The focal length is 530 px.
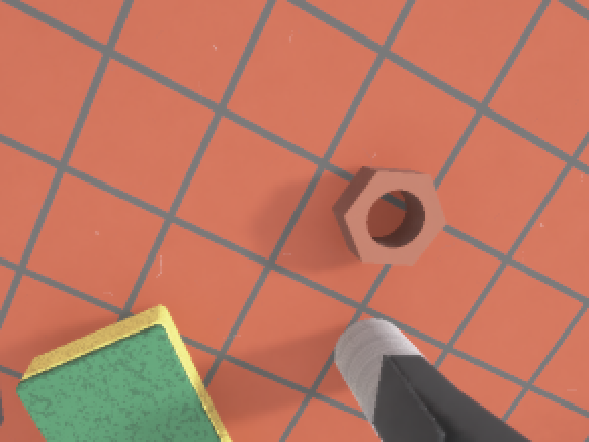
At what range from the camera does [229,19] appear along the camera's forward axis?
0.735 feet

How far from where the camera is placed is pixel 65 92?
21.6 centimetres

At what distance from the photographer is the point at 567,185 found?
268mm

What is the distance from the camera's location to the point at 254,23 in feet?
0.742

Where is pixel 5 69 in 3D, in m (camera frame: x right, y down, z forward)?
(-0.117, -0.061, 0.209)

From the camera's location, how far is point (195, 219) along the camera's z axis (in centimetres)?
23.7

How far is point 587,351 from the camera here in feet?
0.952

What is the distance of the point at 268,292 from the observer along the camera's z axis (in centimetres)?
25.0

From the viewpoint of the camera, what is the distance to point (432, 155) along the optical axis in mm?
253
